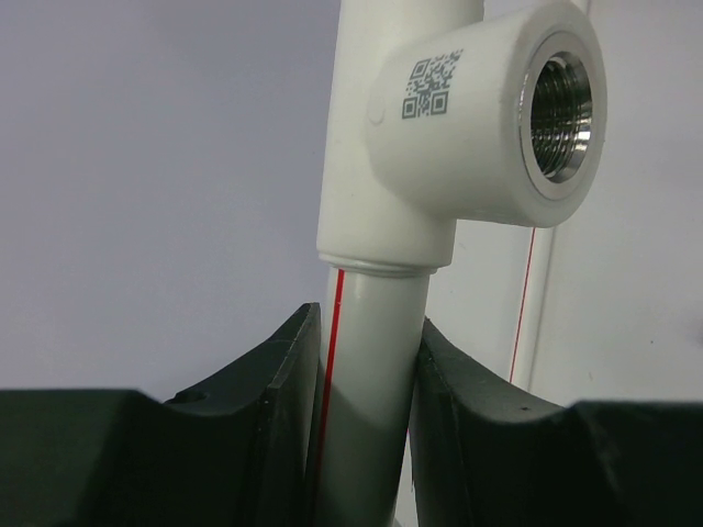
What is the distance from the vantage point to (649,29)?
0.399 meters

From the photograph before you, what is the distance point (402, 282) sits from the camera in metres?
0.110

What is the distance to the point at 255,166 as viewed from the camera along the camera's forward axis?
0.507 metres

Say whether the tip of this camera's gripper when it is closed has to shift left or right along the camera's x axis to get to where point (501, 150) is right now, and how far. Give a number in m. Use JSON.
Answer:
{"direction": "right", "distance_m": 0.027}

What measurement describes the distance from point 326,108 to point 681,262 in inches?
15.86

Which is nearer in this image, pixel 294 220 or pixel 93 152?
pixel 93 152

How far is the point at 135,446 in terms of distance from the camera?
3.9 cm

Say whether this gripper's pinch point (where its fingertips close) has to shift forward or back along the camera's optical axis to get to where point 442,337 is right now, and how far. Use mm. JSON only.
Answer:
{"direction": "back", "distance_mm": 37}

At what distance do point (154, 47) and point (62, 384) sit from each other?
385 mm

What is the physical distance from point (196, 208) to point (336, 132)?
42.2 centimetres

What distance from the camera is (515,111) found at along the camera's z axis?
0.081m

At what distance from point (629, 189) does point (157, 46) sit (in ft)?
1.560

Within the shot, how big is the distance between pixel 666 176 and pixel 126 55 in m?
0.511

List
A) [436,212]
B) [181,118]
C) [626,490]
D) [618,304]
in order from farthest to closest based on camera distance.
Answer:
[181,118]
[618,304]
[436,212]
[626,490]

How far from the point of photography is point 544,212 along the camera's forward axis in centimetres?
9.6

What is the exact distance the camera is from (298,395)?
0.348 ft

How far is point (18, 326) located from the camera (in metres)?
0.443

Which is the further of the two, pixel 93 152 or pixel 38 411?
pixel 93 152

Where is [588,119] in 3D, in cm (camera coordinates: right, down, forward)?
(5.6, -3.5, 10.3)

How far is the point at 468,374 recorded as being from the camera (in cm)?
8.7

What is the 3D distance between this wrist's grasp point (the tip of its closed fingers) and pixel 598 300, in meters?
0.365

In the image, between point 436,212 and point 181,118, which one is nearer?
point 436,212

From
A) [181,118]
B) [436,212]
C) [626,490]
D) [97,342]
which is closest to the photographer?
[626,490]

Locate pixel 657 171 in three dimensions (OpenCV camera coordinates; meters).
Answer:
(0.274, -0.085, 0.388)

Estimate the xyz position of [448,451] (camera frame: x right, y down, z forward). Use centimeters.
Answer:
(1.5, 3.1, 7.2)

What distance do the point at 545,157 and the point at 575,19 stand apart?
3.0cm

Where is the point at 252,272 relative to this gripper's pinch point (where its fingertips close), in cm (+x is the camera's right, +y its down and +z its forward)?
(-13.8, -0.8, 41.1)
